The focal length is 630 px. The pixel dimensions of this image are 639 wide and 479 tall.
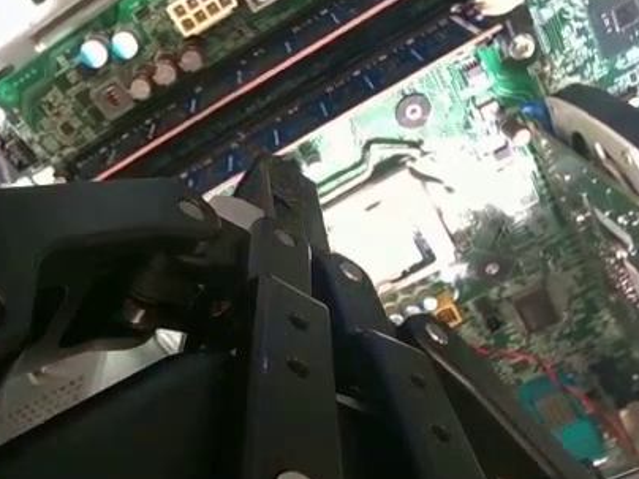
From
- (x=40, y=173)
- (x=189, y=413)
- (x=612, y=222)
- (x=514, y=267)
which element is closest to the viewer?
(x=189, y=413)

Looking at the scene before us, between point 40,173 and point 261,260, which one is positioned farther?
point 40,173

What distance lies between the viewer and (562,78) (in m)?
0.21

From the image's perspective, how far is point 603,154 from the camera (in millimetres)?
177

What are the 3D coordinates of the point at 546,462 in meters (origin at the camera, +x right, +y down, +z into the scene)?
(0.033, 0.033, 0.097)

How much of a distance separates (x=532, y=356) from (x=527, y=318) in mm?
23

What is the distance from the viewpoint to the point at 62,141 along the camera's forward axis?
0.20m

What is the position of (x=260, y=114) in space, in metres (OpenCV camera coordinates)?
(-0.019, -0.040, 0.199)

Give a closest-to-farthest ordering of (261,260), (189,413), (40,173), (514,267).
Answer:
1. (189,413)
2. (261,260)
3. (40,173)
4. (514,267)

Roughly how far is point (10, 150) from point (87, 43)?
0.05m

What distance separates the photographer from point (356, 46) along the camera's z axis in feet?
0.63

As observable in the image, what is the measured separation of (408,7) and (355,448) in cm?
14.4

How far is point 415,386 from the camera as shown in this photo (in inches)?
3.63

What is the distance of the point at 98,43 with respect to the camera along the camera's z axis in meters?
0.18

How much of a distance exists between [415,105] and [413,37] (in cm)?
3.1

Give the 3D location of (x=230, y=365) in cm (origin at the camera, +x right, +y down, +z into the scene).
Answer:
(-1.2, 1.7, 8.6)

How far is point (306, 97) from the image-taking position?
0.19 metres

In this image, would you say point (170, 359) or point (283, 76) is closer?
point (170, 359)

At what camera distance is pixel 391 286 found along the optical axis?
0.802 feet

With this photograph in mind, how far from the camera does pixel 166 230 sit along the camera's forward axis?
100mm

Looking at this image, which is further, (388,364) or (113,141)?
(113,141)

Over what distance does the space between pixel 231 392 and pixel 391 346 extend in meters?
0.03

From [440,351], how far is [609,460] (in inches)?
7.49
